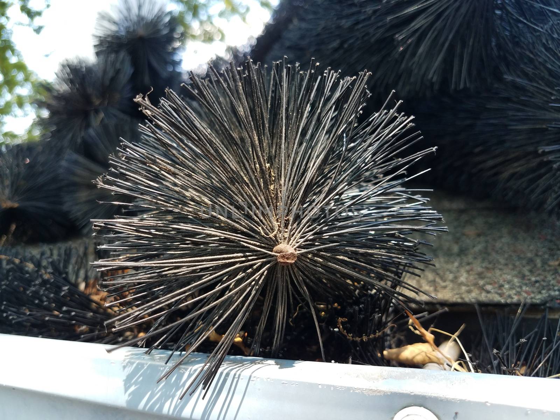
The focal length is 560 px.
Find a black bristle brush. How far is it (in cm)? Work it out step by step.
Location: (262, 206)
Edge pixels: (105, 281), (419, 136)
Apparent size = √((419 - 105)² + (281 - 136)²) = 346 px
Real size ≈ 11.3 cm
Depth = focal length × real size / apparent size = 560 × 11.3 / 346 = 18.3 cm
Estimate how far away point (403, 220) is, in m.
0.187
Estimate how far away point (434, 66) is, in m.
0.242
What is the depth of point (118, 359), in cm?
18.5
